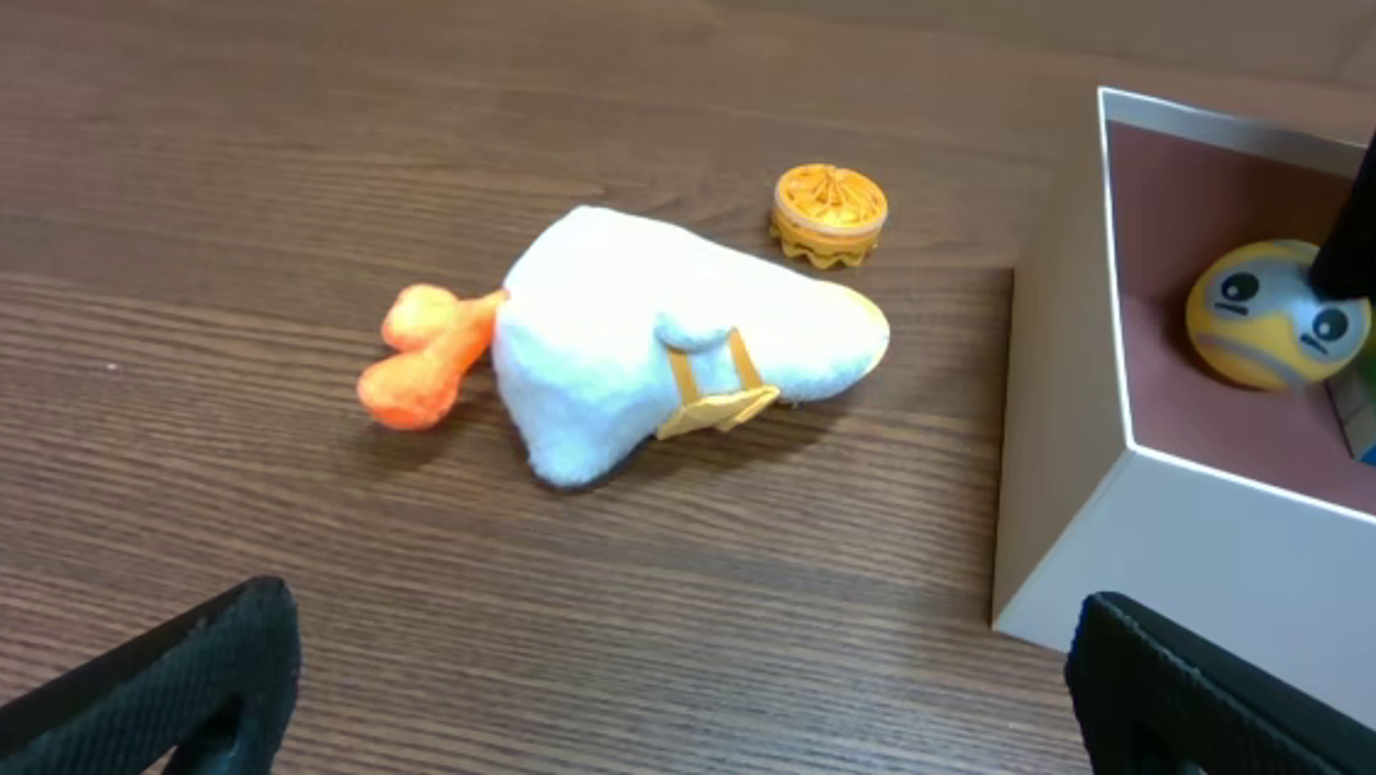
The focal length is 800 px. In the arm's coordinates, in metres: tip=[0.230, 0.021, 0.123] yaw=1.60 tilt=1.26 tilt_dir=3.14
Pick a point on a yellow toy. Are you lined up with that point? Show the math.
Yellow toy: at (1277, 336)
Where the gripper would land if it went straight down: below the picture
Offset right in the picture ≈ 0.227 m
Offset up in the picture ≈ 0.164 m
Picture right, in the arm's axes = (cos(yaw), sin(yaw)) = (cos(1.60), sin(1.60)) = (-0.029, 1.000)
Picture up, in the arm's axes = (-sin(yaw), cos(yaw)) = (-1.000, -0.029)
Move = offset right · picture right + offset up · picture up = 0.227 · (-0.029, 1.000) + 0.164 · (-1.000, -0.029) = (-0.171, 0.222) m
Target = tip + move = (0.230, 0.021) + (-0.171, 0.222) = (0.059, 0.243) m
Length of the move = √((-0.171)² + 0.222²) = 0.280 m
Lined up (within 0.02 m)? 0.280 ≥ 0.02, so no
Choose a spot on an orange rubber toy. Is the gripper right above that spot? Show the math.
Orange rubber toy: at (438, 331)
Where the gripper would land if it went straight down: below the picture
Offset right in the picture ≈ -0.071 m
Offset up in the picture ≈ 0.137 m
Picture right, in the arm's axes = (cos(yaw), sin(yaw)) = (cos(1.60), sin(1.60)) = (-0.029, 1.000)
Picture up, in the arm's axes = (-sin(yaw), cos(yaw)) = (-1.000, -0.029)
Move = offset right · picture right + offset up · picture up = -0.071 · (-0.029, 1.000) + 0.137 · (-1.000, -0.029) = (-0.135, -0.075) m
Target = tip + move = (0.230, 0.021) + (-0.135, -0.075) = (0.095, -0.054) m
Length of the move = √((-0.135)² + (-0.075)²) = 0.154 m
Lined up (within 0.02 m)? 0.154 ≥ 0.02, so no
